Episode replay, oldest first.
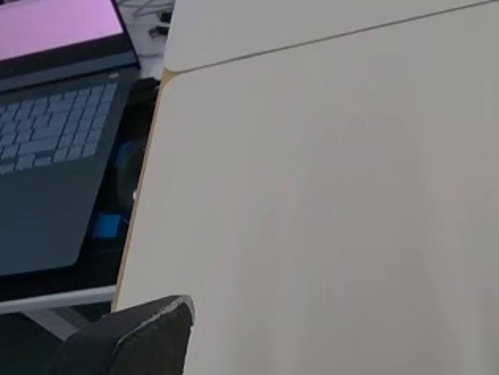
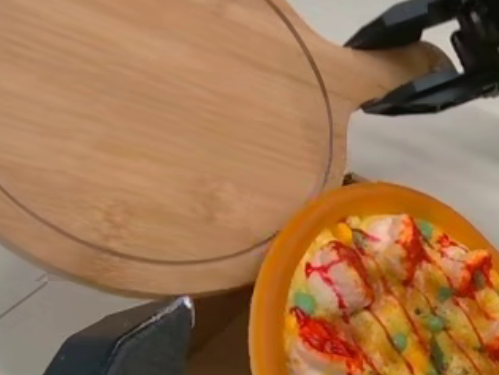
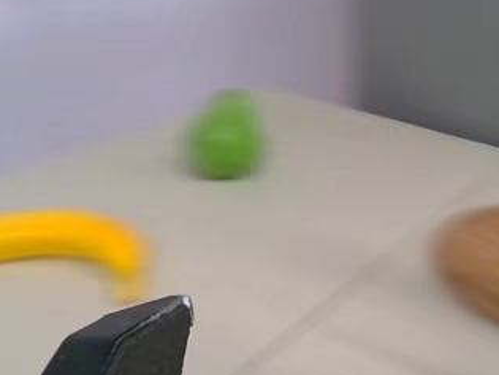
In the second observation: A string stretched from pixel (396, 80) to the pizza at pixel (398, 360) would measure 16.5 cm.
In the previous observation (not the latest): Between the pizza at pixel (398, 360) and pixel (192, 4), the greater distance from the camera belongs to pixel (192, 4).
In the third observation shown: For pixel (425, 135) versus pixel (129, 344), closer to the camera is pixel (129, 344).
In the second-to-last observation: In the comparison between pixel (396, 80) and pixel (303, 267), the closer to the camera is pixel (303, 267).
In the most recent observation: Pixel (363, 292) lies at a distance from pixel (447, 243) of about 10.1 cm.
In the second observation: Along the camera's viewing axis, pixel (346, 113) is 32.8 cm out.
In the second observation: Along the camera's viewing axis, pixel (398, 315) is 26.3 cm out.
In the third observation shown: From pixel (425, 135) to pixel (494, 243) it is 28.1 cm.
